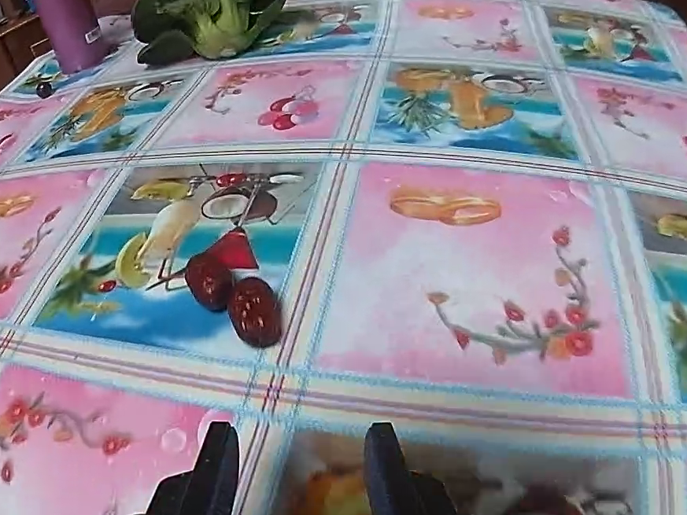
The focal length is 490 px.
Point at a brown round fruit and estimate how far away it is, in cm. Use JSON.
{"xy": [251, 308], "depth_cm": 18.4}
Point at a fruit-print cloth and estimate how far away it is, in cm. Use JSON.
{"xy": [531, 244], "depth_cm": 19.9}
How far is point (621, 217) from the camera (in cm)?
20.2
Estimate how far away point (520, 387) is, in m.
0.159
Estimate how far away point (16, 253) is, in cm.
26.0
